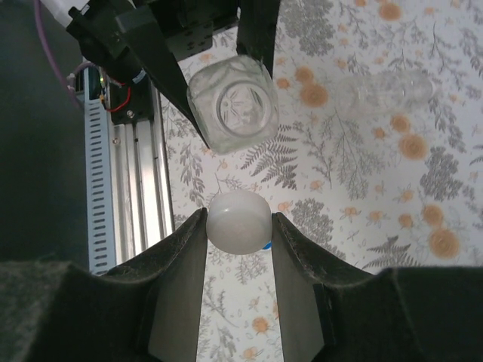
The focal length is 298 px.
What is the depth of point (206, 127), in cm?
19.1
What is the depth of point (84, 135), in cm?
49.9
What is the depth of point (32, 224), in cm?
46.0
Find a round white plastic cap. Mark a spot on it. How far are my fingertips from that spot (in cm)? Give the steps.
Where the fingertips would meet: pixel (239, 217), depth ≈ 14.9 cm
Round white plastic cap: pixel (237, 223), depth ≈ 13.7 cm
Forward = object depth - fingertip depth = 13.7 - 14.9 = -1.2 cm
Right of the fingertips ≈ -0.1 cm
Down from the fingertips ≈ 0.1 cm
Distance = sqrt(forward^2 + right^2 + down^2) = sqrt((-1.2)^2 + (-0.1)^2 + 0.1^2) = 1.2 cm
